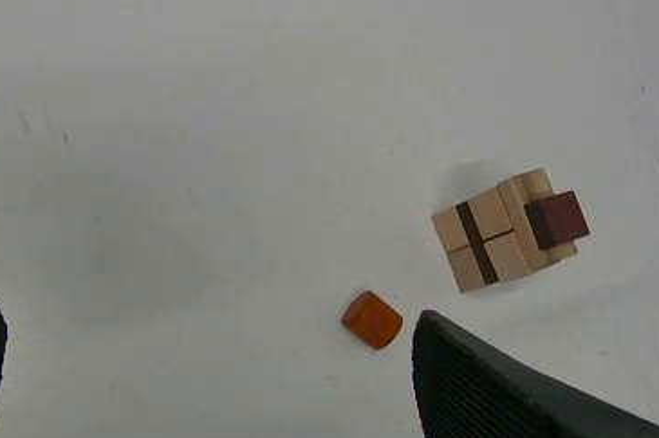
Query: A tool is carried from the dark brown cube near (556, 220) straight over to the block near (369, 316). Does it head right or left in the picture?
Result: left
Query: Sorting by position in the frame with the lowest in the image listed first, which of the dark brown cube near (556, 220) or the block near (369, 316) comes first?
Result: the block
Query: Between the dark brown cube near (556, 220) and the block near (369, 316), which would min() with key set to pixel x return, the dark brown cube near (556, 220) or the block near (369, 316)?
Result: the block
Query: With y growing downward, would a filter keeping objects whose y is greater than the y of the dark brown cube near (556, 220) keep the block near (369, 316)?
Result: yes
